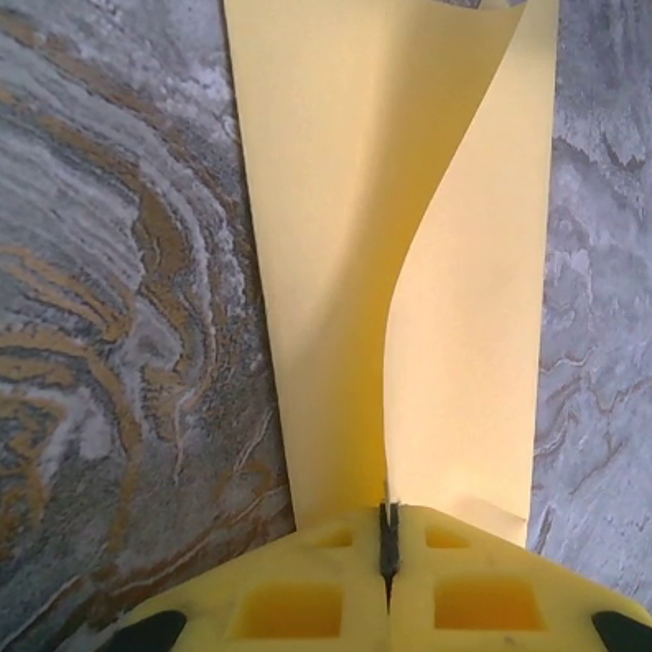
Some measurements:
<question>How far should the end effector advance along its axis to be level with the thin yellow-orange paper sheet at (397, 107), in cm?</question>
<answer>3.8cm.</answer>
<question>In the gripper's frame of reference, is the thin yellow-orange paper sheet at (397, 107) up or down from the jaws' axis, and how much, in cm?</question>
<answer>5.5cm up.</answer>
